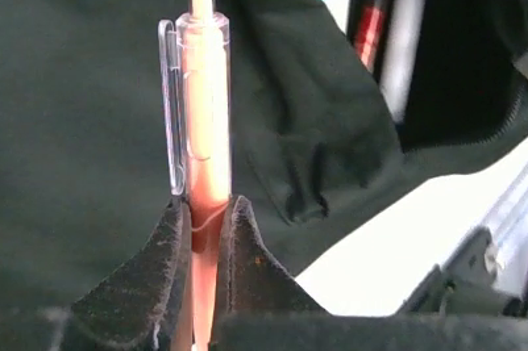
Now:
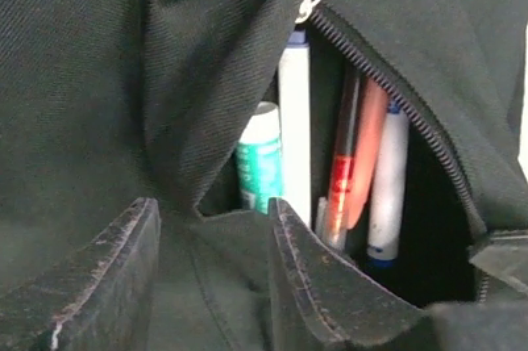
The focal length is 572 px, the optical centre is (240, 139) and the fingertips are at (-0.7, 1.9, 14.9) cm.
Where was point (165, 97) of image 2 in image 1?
out of view
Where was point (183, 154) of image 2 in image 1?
out of view
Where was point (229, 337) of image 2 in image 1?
[258, 171]
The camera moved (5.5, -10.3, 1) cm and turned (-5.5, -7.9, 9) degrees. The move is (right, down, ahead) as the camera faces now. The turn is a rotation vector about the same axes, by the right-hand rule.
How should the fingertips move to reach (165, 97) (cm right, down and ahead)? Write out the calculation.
Same point in image 1: out of view, so can't triangulate
Depth by eye ≈ 19.2 cm
Right of the camera = (x − centre x) × depth ÷ focal length = (165 − 240) × 19.2 ÷ 572 = -2.5 cm
Down from the camera = (y − centre y) × depth ÷ focal length = (97 − 139) × 19.2 ÷ 572 = -1.4 cm
From the fingertips = (right, down, depth) − fingertips = (-2.5, -1.4, 19.2) − (-0.7, 1.9, 14.9) = (-1.8, -3.3, 4.3) cm
Between the fingers? no
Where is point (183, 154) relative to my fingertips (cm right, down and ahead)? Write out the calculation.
Same point in image 1: out of view, so can't triangulate
Depth by eye ≈ 19.0 cm
Right of the camera = (x − centre x) × depth ÷ focal length = (183 − 240) × 19.0 ÷ 572 = -1.9 cm
Down from the camera = (y − centre y) × depth ÷ focal length = (154 − 139) × 19.0 ÷ 572 = 0.5 cm
From the fingertips = (right, down, depth) − fingertips = (-1.9, 0.5, 19.0) − (-0.7, 1.9, 14.9) = (-1.2, -1.4, 4.1) cm
Between the fingers? no
